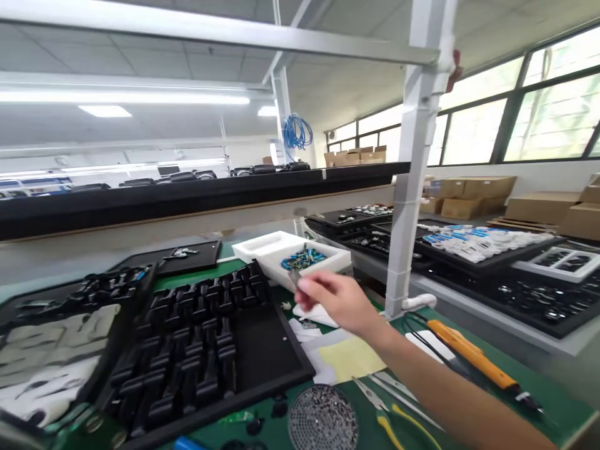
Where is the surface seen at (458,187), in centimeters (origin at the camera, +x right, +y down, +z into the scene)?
(264.5, -83.2, 332.0)

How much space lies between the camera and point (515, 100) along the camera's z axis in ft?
7.284

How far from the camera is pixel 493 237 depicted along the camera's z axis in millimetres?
795

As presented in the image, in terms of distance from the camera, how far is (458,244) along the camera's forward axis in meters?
0.784

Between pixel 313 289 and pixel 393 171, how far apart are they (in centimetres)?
28.7

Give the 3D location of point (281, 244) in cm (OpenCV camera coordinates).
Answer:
(-10.3, 14.2, 106.4)

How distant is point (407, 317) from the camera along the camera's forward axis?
55.3cm

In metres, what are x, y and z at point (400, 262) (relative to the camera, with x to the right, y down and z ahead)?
(0.244, 0.123, 0.480)

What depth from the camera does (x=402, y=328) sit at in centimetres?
54.2

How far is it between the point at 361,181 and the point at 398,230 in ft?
0.625

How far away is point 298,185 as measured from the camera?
314mm

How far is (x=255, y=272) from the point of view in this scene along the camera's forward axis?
79.8cm

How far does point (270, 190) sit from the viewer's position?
1.015 feet

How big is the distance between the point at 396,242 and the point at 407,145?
267mm

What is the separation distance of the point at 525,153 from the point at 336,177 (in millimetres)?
4070

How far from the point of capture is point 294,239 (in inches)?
44.00
